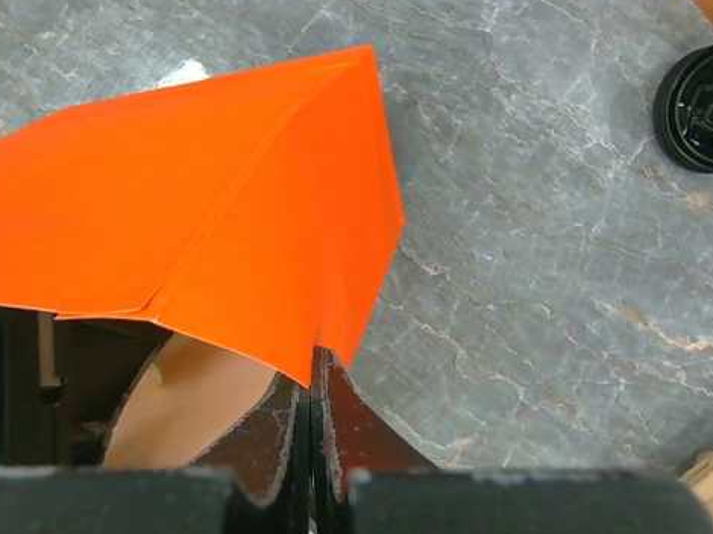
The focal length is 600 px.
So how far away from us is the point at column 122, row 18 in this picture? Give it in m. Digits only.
0.419
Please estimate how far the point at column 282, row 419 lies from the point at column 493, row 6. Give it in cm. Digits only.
42.2
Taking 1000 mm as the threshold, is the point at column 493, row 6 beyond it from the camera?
nope
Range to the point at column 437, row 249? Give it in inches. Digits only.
17.9
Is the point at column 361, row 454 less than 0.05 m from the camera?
nope
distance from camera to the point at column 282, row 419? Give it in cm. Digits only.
9.4
